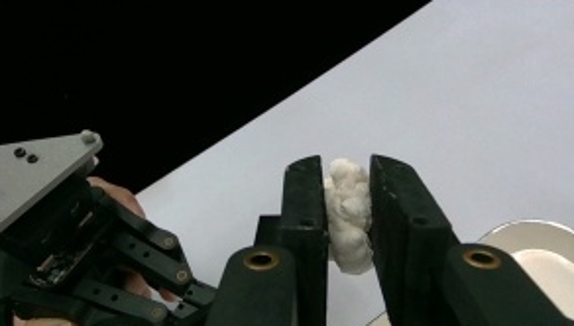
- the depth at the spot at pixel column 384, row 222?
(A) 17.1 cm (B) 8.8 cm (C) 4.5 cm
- B
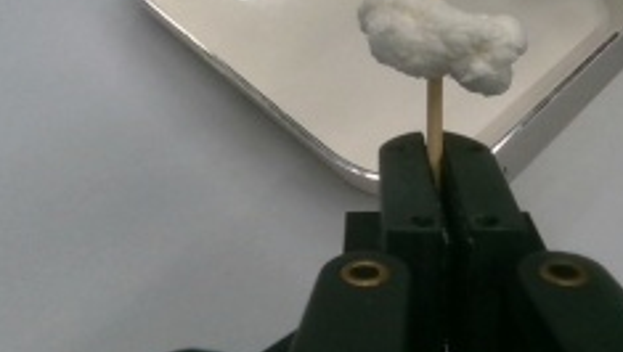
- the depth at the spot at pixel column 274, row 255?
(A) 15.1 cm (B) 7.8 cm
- A
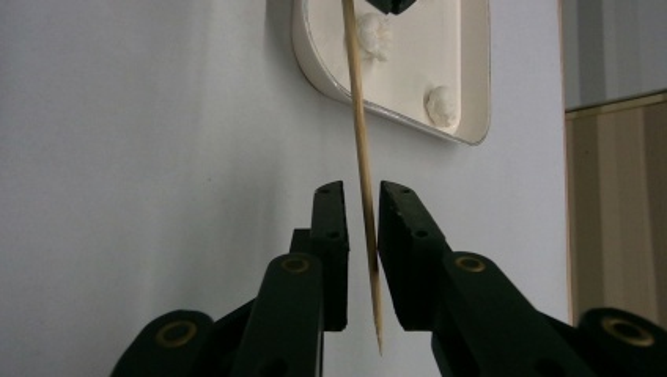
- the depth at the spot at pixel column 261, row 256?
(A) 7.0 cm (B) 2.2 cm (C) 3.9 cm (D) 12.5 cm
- D
